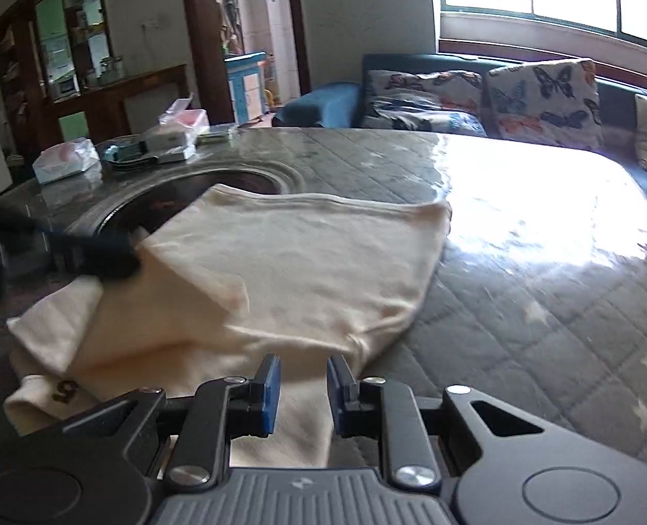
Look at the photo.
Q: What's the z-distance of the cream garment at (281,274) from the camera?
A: It's about 0.29 m away.
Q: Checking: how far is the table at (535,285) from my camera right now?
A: 0.26 m from the camera.
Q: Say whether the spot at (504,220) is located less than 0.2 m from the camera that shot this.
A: no
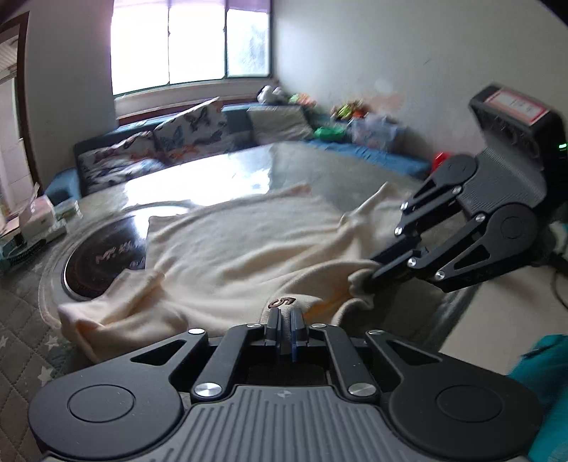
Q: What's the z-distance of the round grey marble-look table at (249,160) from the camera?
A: It's about 0.69 m away.
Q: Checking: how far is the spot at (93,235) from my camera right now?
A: 0.38 m from the camera.
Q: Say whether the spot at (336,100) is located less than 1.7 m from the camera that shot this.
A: no
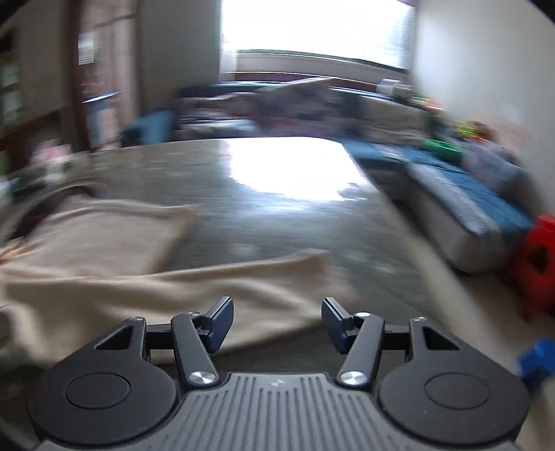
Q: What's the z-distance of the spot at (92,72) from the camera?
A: It's about 2.41 m away.
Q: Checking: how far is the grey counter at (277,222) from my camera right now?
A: 0.31 m from the camera.
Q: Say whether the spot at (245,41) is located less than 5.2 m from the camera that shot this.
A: yes
